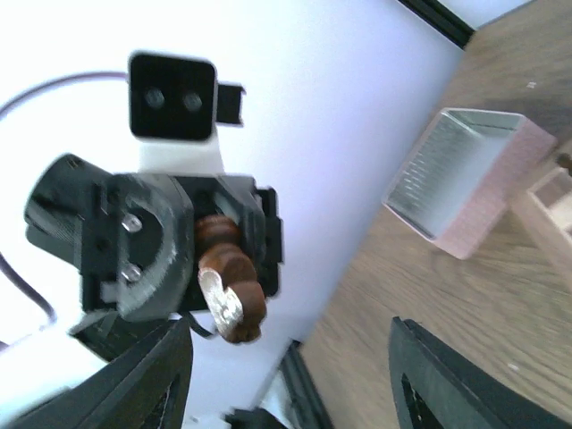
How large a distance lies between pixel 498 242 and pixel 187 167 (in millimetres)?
358

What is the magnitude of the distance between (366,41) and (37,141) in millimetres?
634

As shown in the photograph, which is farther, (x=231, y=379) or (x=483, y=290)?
(x=231, y=379)

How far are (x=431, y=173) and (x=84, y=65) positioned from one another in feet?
2.01

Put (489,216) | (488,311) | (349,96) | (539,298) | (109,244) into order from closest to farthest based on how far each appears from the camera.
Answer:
(109,244)
(539,298)
(488,311)
(489,216)
(349,96)

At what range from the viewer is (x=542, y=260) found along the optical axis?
33.0 centimetres

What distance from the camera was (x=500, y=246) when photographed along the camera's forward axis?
0.38 metres

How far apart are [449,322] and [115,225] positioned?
1.225 feet

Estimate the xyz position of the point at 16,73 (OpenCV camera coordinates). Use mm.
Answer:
(-448, -235, 577)

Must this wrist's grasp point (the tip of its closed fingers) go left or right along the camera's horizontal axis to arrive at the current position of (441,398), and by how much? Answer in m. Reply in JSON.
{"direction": "right", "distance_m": 0.028}

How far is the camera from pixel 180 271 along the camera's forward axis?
0.11 metres

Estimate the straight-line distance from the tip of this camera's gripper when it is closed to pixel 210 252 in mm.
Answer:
33

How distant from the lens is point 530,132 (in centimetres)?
37.1

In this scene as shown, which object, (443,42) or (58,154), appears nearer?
(58,154)

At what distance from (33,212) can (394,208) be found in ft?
1.55

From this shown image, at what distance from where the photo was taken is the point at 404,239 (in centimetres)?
55.1

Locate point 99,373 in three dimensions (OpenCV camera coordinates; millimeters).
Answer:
(-34, 30, 64)

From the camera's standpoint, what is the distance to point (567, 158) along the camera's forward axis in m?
0.30

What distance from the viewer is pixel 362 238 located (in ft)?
2.43

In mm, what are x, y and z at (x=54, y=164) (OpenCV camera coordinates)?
(-152, -33, 228)

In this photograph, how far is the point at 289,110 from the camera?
67.7cm

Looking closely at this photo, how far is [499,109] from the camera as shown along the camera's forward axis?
1.607 ft

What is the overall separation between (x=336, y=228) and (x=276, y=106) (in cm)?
27.3

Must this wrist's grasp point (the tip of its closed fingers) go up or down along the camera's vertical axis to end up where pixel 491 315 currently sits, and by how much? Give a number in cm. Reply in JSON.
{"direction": "down", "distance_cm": 6.9}

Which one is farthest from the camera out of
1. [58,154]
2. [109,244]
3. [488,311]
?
[58,154]

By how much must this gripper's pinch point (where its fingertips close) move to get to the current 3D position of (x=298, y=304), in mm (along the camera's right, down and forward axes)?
(29, 156, 643)

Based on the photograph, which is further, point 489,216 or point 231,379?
point 231,379
